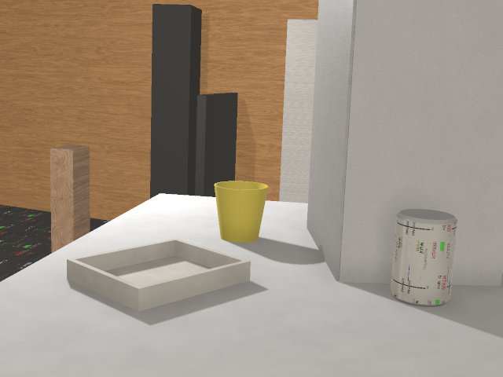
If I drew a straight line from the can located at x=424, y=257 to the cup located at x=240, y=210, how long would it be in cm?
35.9 cm
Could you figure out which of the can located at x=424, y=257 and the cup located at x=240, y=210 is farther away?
the cup
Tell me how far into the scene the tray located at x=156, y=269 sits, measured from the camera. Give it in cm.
90.2 cm
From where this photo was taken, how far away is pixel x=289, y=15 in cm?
385.5 cm
